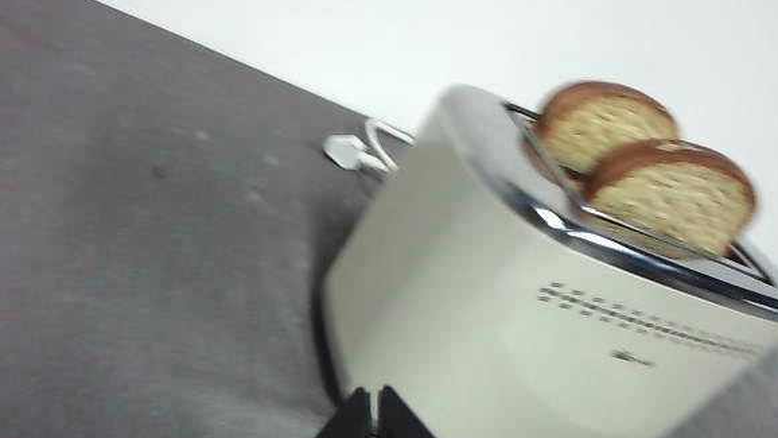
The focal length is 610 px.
how far to the toaster seen at 500,324 from the fingertips
19.2 cm

Would lining up on the bread seen at 673,190 mean heading right? Yes or no?
Yes

